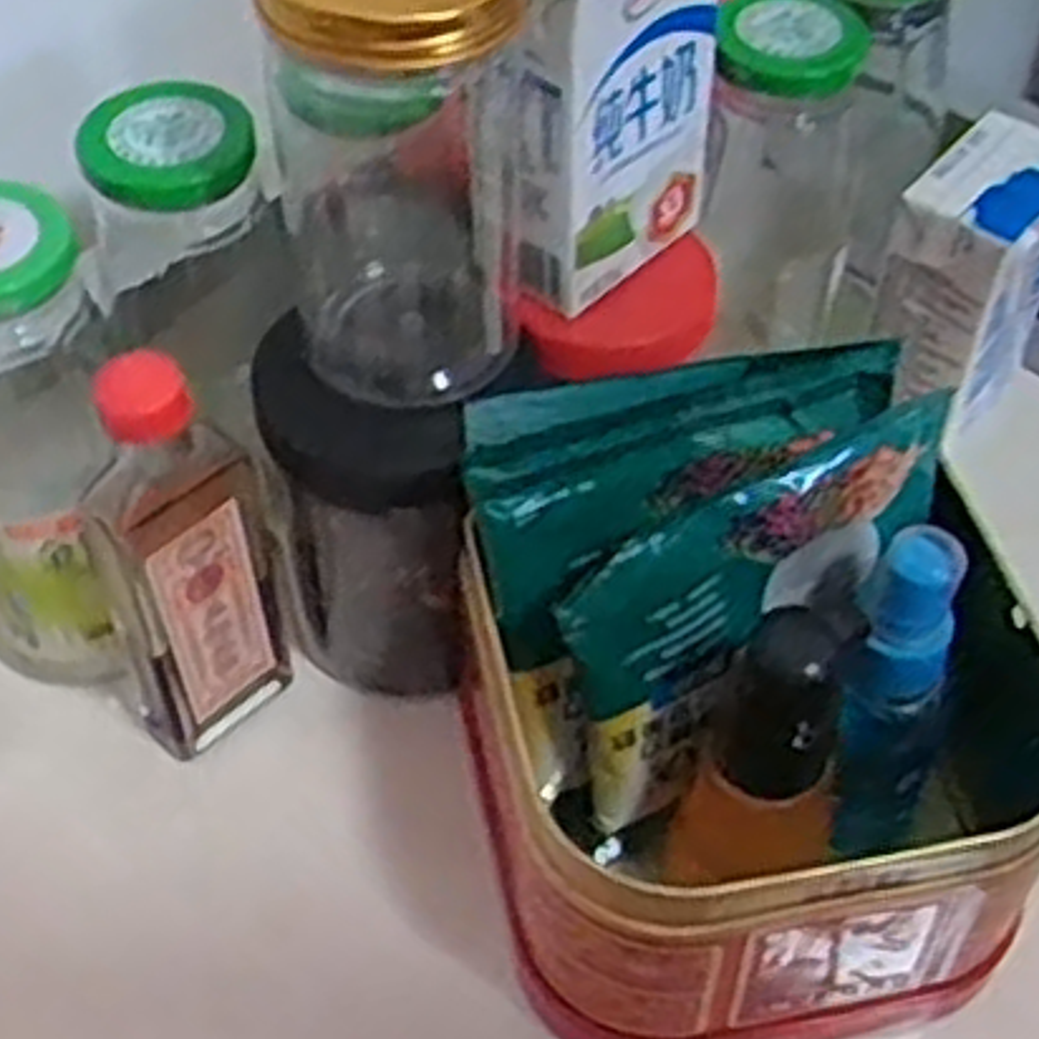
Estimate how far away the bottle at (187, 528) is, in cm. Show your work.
Opposite edges: (125, 351), (231, 729)
Physical size ~ 11.4 cm
Size in pixels = sqrt((231 - 125)**2 + (729 - 351)**2) = 393 px
Focal length ~ 1520 px
Distance = focal length * physical size / size in pixels = 1520 * 11.4 / 393 = 44.1 cm
